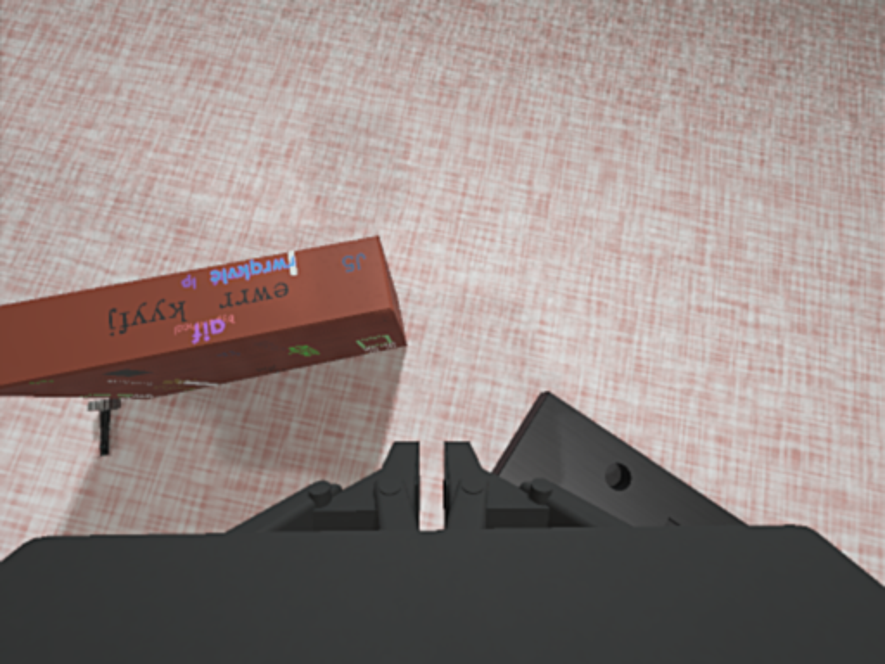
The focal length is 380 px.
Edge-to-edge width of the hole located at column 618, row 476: 1.0 cm
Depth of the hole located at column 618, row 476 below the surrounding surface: 0.8 cm
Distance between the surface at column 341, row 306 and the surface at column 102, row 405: 11.5 cm
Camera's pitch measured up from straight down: 11 degrees
